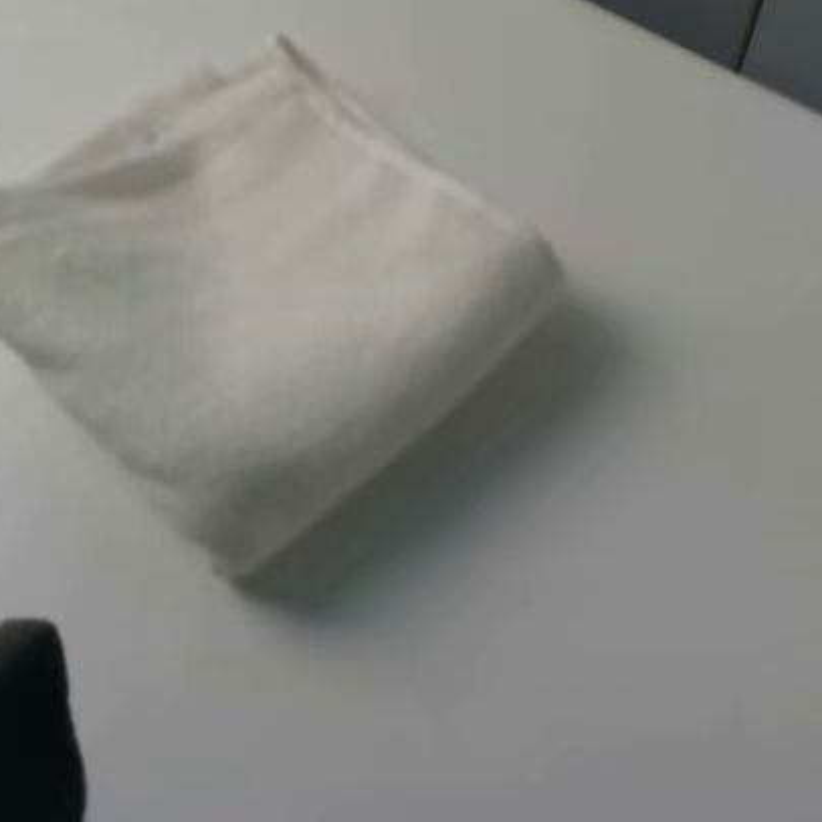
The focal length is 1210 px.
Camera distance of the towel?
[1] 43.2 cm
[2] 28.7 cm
[1] 43.2 cm
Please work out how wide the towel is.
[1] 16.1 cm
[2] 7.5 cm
[1] 16.1 cm
